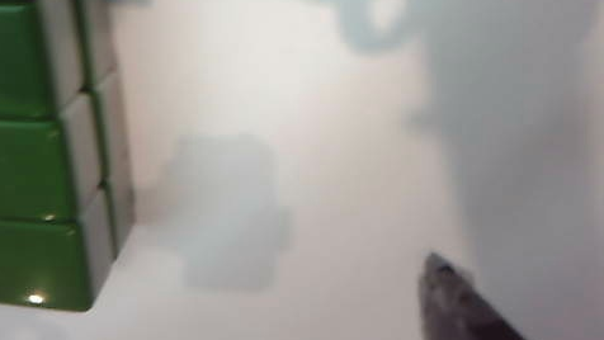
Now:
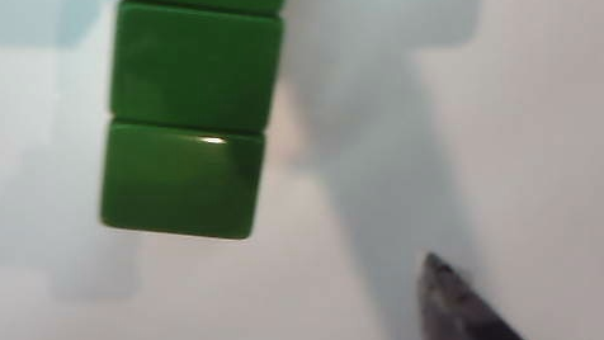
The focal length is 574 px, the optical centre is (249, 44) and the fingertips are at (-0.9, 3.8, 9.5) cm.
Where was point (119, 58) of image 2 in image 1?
out of view
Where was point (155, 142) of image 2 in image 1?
out of view
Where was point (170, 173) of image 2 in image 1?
[4, 258]
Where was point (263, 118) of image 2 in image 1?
[69, 210]
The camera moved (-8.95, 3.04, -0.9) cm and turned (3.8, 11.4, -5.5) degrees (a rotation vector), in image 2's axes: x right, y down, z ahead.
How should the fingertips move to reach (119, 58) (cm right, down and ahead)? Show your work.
Match in image 1: out of view, so can't triangulate
Depth by eye ~ 14.9 cm
Right of the camera = (x - centre x) * depth / focal length = (119 - 249) * 14.9 / 574 = -3.4 cm
Down from the camera = (y - centre y) * depth / focal length = (58 - 44) * 14.9 / 574 = 0.4 cm
From the fingertips = (right, down, depth) - fingertips = (-3.4, 0.4, 14.9) - (-0.9, 3.8, 9.5) = (-2.5, -3.4, 5.4) cm
Would closing now pinch that exact spot? no
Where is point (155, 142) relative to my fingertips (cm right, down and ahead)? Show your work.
Match in image 1: out of view, so can't triangulate
Depth by eye ~ 15.6 cm
Right of the camera = (x - centre x) * depth / focal length = (155 - 249) * 15.6 / 574 = -2.6 cm
Down from the camera = (y - centre y) * depth / focal length = (142 - 44) * 15.6 / 574 = 2.7 cm
From the fingertips = (right, down, depth) - fingertips = (-2.6, 2.7, 15.6) - (-0.9, 3.8, 9.5) = (-1.7, -1.1, 6.1) cm
Would closing now pinch that exact spot? no
